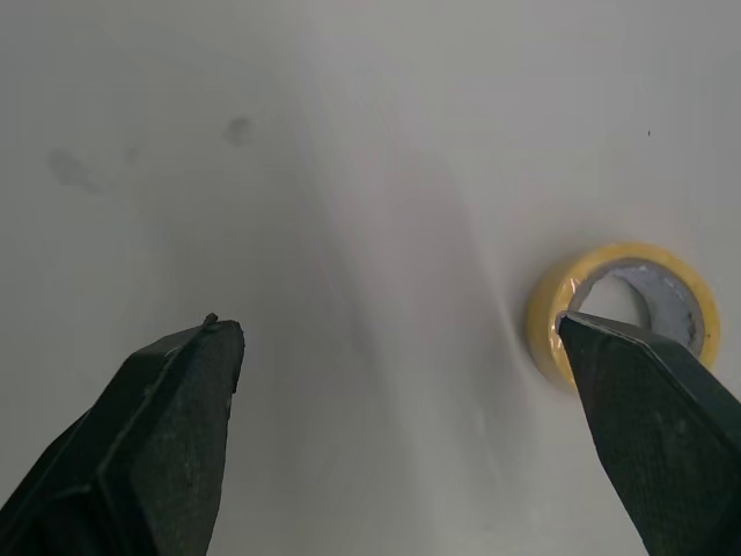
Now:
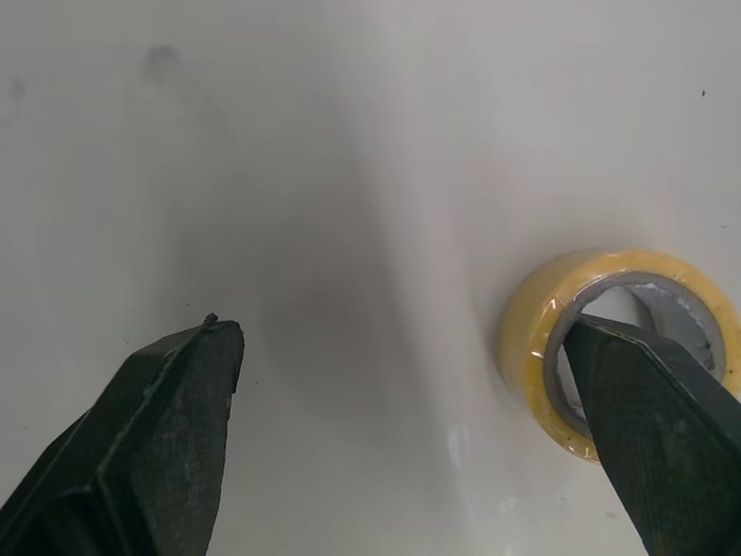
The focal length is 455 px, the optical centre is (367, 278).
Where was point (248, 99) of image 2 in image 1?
[309, 144]
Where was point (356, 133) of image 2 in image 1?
[393, 167]
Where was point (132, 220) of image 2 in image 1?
[218, 240]
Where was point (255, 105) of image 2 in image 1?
[314, 149]
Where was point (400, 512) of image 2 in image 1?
[442, 477]
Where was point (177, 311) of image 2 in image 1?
[255, 311]
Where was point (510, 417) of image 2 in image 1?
[529, 390]
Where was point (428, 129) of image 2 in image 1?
[449, 161]
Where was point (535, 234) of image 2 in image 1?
[538, 239]
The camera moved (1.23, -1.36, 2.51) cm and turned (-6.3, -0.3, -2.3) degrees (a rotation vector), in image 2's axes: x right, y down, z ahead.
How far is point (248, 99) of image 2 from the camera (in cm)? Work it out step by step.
In image 1: (309, 144)
Lens distortion: small
With the camera's turn undone = (309, 144) rotated by (6.3, 0.3, 2.3) degrees = (316, 85)
Disparity in x = 316 - 248 = 68 px
Pixels from centre = 316 - 367 = -51 px
Depth = (focal length · move right - pixels from centre · move ahead) / disparity = (455 · 1.23 - (-51) · 2.51) / 68 = (559.65 - (-128.01)) / 68 = 687.66 / 68 = 10.1 cm
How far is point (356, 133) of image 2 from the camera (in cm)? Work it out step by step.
In image 1: (393, 167)
Lens distortion: small
With the camera's turn undone = (393, 167) rotated by (6.3, 0.3, 2.3) degrees = (402, 114)
Disparity in x = 402 - 356 = 46 px
Pixels from centre = 402 - 367 = 35 px
Depth = (focal length · move right - pixels from centre · move ahead) / disparity = (455 · 1.23 - 35 · 2.51) / 46 = (559.65 - 87.85) / 46 = 471.8 / 46 = 10.3 cm
